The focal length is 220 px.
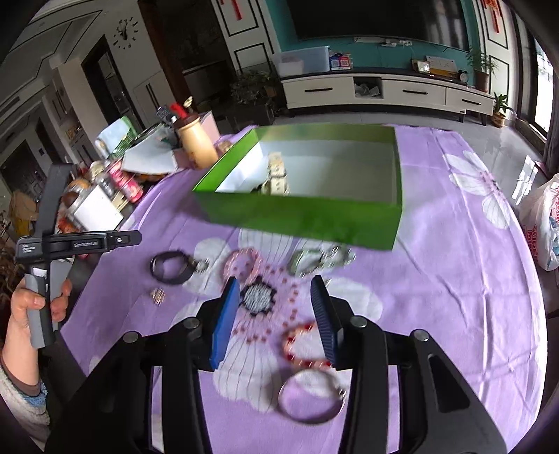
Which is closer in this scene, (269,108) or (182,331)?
(182,331)

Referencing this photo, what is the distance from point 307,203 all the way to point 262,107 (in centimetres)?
168.8

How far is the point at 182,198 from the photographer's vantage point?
432 millimetres

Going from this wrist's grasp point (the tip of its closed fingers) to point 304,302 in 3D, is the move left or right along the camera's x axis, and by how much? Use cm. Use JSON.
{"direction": "right", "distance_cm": 2.9}

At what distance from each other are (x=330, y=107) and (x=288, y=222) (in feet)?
5.88

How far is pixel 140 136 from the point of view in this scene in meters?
0.57

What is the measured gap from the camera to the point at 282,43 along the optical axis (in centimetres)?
146.7

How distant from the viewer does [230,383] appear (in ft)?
0.58

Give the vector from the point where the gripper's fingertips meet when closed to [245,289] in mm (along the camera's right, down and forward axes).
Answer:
(-39, 39, 123)

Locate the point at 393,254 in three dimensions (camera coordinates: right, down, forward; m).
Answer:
(0.142, 0.032, 0.231)

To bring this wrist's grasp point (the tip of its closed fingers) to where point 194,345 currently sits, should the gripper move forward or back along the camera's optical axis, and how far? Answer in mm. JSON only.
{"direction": "back", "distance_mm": 62}

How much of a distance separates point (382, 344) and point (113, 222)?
60.6 cm

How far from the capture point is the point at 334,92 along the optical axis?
149.6cm

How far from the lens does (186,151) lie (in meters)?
0.47

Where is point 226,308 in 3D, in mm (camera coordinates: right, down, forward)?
(-23, 37, 91)

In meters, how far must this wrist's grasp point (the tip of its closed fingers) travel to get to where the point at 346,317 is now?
0.06

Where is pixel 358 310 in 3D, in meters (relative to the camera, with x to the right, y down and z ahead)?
(0.085, 0.086, 0.201)

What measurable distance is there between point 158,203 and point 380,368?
517 millimetres

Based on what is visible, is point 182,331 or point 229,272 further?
point 229,272

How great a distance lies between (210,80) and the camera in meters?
2.79

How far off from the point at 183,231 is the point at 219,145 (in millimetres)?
295

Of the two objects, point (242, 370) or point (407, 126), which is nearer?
point (242, 370)

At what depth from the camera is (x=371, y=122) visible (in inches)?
56.31

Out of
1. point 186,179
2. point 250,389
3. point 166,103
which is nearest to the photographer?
point 250,389

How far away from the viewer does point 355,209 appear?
8.15 inches

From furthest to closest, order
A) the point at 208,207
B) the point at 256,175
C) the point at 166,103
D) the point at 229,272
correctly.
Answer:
the point at 166,103
the point at 256,175
the point at 208,207
the point at 229,272

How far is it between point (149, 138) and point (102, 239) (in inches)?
19.86
